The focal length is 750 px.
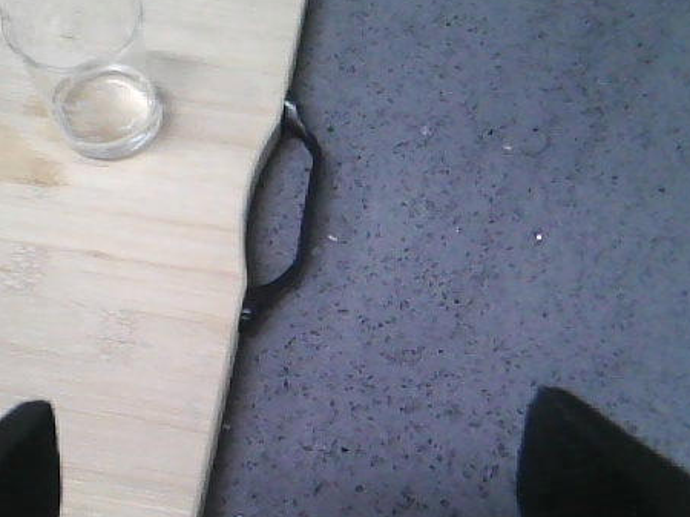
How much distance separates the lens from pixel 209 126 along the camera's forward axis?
12.49 inches

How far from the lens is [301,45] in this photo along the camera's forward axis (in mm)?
364

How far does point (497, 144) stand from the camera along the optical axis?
0.346 meters

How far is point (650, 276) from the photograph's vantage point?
12.71 inches

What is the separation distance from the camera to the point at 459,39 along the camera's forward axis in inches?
14.65

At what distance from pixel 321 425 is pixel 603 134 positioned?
188 mm

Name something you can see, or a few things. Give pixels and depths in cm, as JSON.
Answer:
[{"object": "black handle", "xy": [290, 215], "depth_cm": 32.1}]

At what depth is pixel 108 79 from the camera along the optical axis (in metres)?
0.270

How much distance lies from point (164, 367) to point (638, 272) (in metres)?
0.198

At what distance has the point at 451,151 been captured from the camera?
34.3cm

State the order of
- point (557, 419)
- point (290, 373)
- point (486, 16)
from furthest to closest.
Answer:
point (486, 16)
point (290, 373)
point (557, 419)

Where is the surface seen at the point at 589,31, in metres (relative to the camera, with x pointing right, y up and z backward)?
(0.120, 0.112, -0.380)

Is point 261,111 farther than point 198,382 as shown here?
Yes

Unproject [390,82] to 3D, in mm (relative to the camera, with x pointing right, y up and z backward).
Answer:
(21, 84, -358)

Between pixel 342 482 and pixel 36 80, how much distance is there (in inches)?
7.19

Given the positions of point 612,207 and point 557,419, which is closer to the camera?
point 557,419

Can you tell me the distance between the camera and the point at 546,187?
0.338 meters

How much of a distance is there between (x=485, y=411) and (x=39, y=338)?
16.9cm
